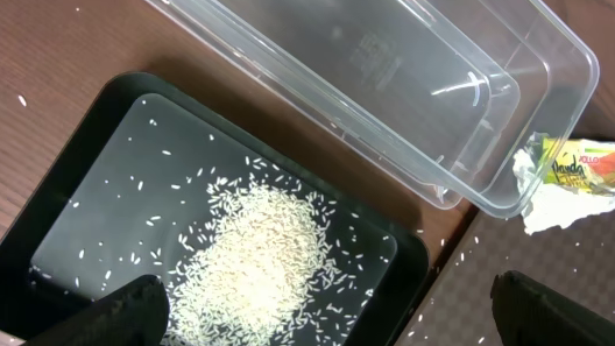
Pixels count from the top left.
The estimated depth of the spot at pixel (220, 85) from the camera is 29.4 cm.
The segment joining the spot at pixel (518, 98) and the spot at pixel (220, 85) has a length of 26.1 cm.
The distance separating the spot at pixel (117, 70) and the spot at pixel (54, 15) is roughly 5.4 cm.
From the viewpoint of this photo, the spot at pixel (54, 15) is 26.9 cm away.
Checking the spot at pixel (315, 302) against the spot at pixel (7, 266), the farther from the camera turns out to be the spot at pixel (315, 302).
